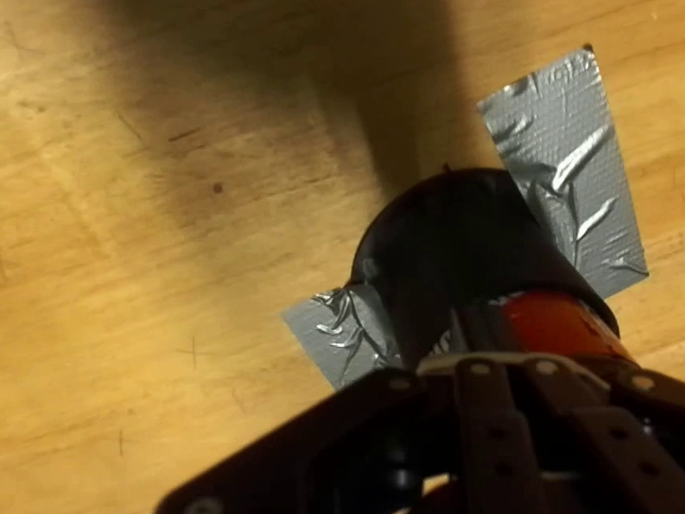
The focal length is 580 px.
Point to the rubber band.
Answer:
(515,357)

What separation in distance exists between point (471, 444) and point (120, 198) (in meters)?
0.182

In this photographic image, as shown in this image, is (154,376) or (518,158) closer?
(518,158)

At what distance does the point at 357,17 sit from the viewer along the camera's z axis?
8.08 inches

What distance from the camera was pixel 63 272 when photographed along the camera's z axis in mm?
245

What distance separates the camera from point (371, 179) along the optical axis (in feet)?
0.783

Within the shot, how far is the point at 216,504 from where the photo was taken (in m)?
0.087

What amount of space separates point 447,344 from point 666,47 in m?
0.150

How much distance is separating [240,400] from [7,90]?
0.552 ft

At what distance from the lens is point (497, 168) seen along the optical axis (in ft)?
0.794

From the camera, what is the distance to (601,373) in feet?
0.489

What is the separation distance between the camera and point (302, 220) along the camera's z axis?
0.244m

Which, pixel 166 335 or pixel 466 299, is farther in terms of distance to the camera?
pixel 166 335

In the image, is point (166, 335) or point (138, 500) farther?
point (138, 500)

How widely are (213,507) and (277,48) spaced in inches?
6.46

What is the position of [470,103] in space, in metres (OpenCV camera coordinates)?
(0.050, -0.060, 0.226)

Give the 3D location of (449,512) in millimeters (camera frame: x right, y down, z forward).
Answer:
(16, 38, 84)

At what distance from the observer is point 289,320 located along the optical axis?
10.65 inches
